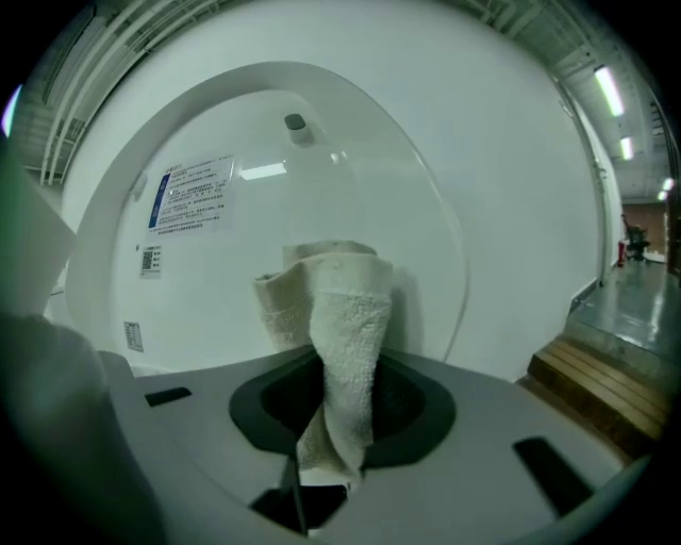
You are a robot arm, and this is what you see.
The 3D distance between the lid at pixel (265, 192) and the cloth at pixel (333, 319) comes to 13.1 cm.
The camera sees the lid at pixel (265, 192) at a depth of 13.4 cm.
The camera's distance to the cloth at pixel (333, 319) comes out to 8.7 cm.
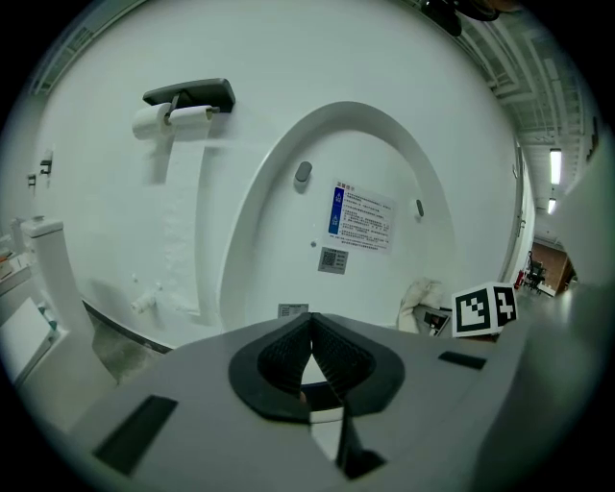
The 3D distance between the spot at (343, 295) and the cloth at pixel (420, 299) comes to 18.0 cm.
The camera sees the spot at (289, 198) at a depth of 20.5 cm.
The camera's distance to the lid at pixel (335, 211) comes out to 22.8 cm.
